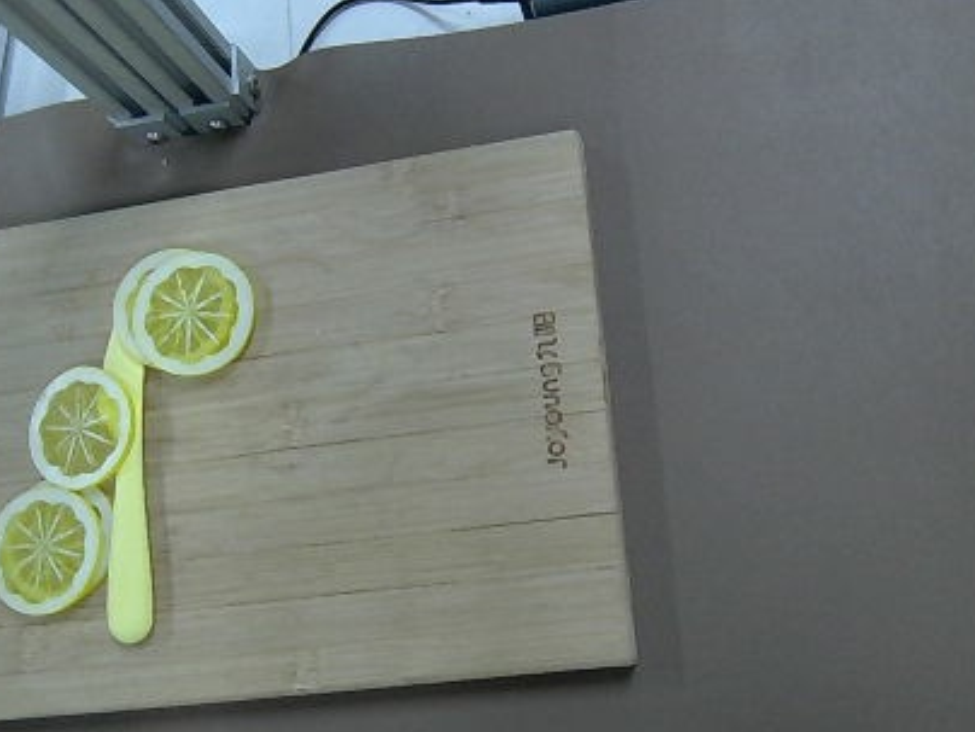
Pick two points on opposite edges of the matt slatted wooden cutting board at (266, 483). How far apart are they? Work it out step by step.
Real size ~ 23.8 cm
Endpoints: (241, 188), (285, 694)
Size in pixels = sqrt((285 - 241)**2 + (694 - 188)**2) = 508 px
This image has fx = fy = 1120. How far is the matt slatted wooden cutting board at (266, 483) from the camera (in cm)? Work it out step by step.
Depth = focal length * real size / size in pixels = 1120 * 23.8 / 508 = 52.5 cm
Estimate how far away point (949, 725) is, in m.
0.45
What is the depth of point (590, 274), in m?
0.49
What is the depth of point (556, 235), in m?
0.50
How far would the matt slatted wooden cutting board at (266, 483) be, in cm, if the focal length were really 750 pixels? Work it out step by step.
Depth = focal length * real size / size in pixels = 750 * 23.8 / 508 = 35.1 cm
